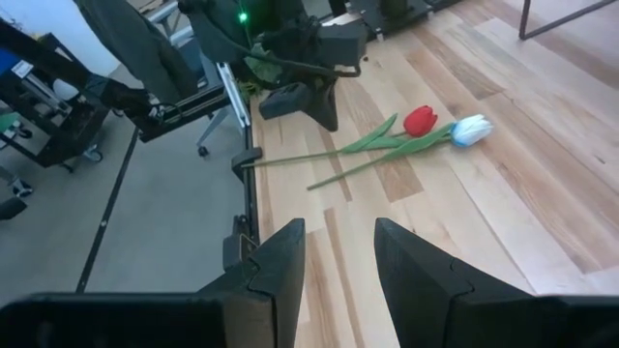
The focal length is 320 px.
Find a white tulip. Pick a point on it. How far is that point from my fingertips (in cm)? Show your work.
Where the fingertips would meet: pixel (341, 229), depth: about 10.9 cm
White tulip: pixel (471, 129), depth: about 39.7 cm
Ahead = object depth - fingertip depth = 39.7 - 10.9 = 28.8 cm
Right of the fingertips: about 19.4 cm
Down from the fingertips: about -7.8 cm
Distance = sqrt(ahead^2 + right^2 + down^2) = sqrt(28.8^2 + 19.4^2 + (-7.8)^2) = 35.6 cm
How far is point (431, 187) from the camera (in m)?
0.398
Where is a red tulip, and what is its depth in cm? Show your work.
Pixel: (420, 121)
Edges: (406, 132), (433, 112)
Span in pixels = sqrt((433 - 406)^2 + (132 - 112)^2) = 34 px
Physical span: about 4.5 cm
Distance = focal length * physical span / span in pixels = 320 * 4.5 / 34 = 42.4 cm
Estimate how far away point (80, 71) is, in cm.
60.6
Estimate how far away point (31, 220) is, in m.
2.494
